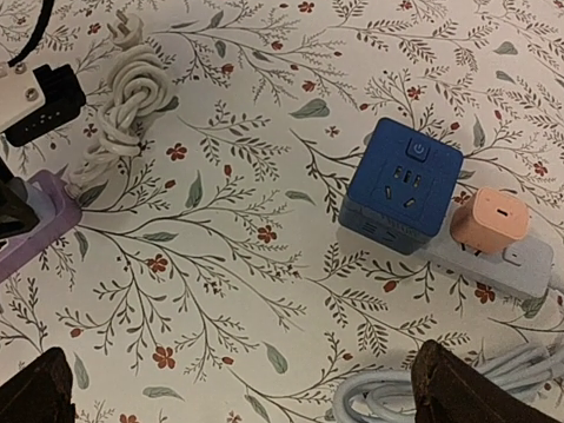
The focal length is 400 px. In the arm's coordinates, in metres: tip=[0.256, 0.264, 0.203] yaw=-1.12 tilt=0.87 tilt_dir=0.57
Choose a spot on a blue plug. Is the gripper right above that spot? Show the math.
Blue plug: at (398, 195)
Going straight down, the gripper lands at: (278, 349)
Offset right in the image ≈ 0.076 m
Offset up in the image ≈ 0.082 m
Image right, in the arm's axes = (cos(yaw), sin(yaw)) = (cos(-1.12), sin(-1.12)) = (0.436, -0.900)
Image up, in the arm's axes = (-sin(yaw), cos(yaw)) = (0.900, 0.436)
Move = offset right · image right + offset up · image up = 0.076 · (0.436, -0.900) + 0.082 · (0.900, 0.436) = (0.107, -0.033) m
Target = tip + move = (0.256, 0.264) + (0.107, -0.033) = (0.363, 0.231) m
Length of the move = √(0.107² + (-0.033)²) = 0.112 m
Lined up (within 0.02 m)? 0.112 ≥ 0.02, so no
